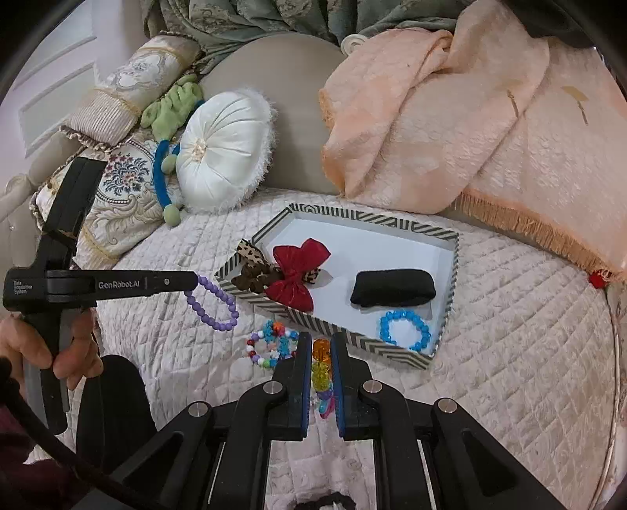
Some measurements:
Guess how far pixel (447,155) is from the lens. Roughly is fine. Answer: approximately 338 mm
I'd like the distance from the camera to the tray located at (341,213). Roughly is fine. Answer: approximately 434 mm
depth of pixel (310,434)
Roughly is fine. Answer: approximately 205 mm
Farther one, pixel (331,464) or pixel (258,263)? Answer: pixel (258,263)
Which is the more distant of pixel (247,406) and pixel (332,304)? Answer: pixel (332,304)
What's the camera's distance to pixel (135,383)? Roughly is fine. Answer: approximately 271 mm
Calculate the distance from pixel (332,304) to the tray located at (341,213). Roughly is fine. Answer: approximately 192 mm
